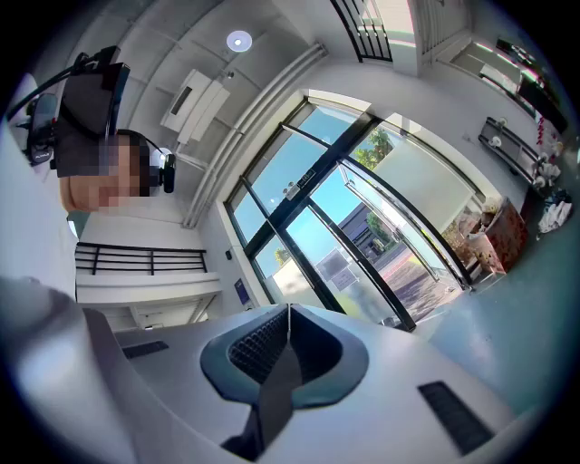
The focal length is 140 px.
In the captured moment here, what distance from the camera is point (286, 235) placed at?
2.25 meters

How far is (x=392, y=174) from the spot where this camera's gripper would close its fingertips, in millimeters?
2071

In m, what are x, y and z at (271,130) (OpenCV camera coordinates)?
(-0.409, -2.357, 2.564)

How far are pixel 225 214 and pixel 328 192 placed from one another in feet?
7.72

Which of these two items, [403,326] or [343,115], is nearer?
[403,326]

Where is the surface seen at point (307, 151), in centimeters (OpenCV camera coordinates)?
(31.6, -150.5, 219.2)

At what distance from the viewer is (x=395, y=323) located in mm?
1261

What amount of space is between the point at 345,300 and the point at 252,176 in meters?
3.07

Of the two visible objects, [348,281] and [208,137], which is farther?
[208,137]

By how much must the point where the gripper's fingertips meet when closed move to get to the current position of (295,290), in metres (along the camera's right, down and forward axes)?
(0.102, 0.811, 1.988)

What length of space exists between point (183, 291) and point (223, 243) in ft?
4.12

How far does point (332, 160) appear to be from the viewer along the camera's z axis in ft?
5.93

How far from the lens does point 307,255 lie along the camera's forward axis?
6.641ft

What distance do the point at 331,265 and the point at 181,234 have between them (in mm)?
3655

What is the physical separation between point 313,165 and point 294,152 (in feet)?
2.23

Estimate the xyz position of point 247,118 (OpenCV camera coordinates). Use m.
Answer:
(-0.916, -2.577, 2.359)

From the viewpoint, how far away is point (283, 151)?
8.271ft

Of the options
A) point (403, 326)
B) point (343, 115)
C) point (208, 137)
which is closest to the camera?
point (403, 326)

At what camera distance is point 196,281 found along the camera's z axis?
2.39m

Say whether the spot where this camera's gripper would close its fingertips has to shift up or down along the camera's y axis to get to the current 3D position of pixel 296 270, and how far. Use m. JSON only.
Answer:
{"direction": "down", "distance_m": 0.486}

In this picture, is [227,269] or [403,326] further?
[227,269]

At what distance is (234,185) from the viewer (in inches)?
123.67

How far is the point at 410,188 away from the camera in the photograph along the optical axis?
1.30 m

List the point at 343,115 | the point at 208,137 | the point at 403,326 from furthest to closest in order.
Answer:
the point at 208,137 > the point at 343,115 > the point at 403,326

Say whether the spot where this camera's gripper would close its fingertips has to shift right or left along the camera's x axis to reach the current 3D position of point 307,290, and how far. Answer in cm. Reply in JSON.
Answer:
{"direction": "right", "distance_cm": 27.6}

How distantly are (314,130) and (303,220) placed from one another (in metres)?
1.78

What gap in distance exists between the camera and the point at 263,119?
2406mm
